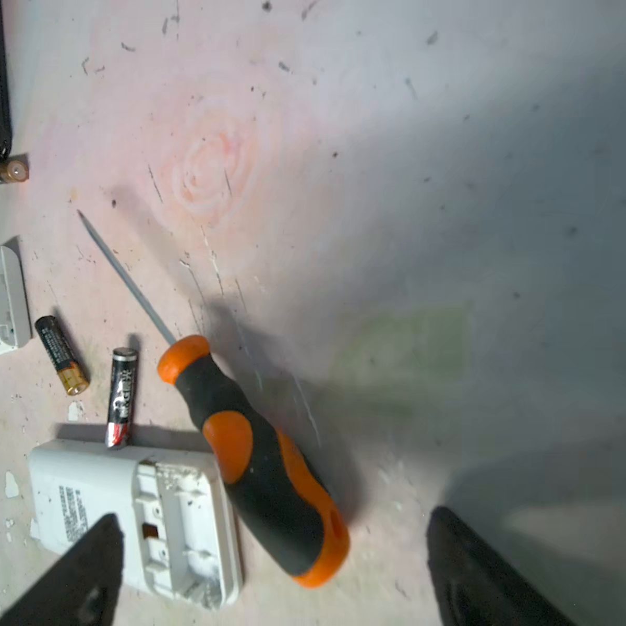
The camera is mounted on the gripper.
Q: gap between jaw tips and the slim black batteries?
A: about 141 mm
